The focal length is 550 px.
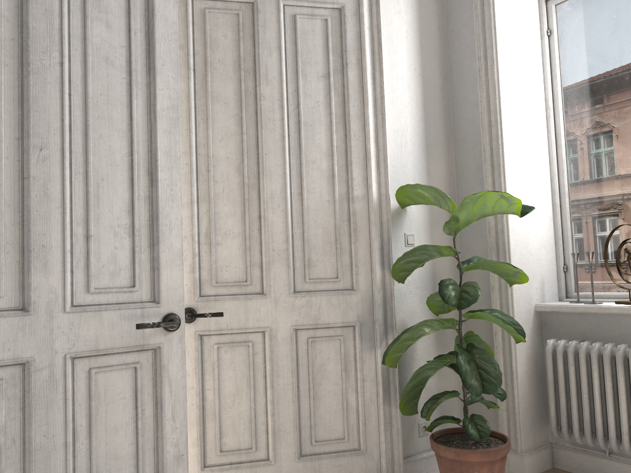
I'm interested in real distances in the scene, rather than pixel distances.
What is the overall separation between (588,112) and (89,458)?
3.19 meters

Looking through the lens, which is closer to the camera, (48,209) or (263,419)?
(48,209)

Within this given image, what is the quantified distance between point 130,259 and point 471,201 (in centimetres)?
163

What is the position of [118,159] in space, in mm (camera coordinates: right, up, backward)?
(-820, 341, -2268)

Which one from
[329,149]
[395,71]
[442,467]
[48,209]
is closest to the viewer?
[48,209]

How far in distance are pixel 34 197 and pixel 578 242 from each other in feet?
9.63

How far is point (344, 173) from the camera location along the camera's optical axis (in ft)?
9.90

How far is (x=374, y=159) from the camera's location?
9.98 ft

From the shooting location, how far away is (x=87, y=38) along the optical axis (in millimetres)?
2222

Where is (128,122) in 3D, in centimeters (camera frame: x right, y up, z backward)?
(-79, 50, -231)

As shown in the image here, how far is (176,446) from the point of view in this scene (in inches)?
90.4

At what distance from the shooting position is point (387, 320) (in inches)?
118

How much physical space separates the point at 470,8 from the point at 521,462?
8.77 ft

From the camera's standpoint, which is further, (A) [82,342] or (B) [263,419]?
(B) [263,419]

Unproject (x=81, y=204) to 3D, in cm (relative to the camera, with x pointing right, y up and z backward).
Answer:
(-93, 15, -217)

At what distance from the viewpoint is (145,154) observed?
7.66 feet

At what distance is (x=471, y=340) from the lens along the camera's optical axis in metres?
2.91

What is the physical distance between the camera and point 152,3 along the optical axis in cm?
239

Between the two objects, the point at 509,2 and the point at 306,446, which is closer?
the point at 306,446

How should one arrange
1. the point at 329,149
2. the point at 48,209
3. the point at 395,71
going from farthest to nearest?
the point at 395,71, the point at 329,149, the point at 48,209

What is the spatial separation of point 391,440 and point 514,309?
101cm

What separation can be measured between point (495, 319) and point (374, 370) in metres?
0.69

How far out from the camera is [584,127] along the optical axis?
3283 mm
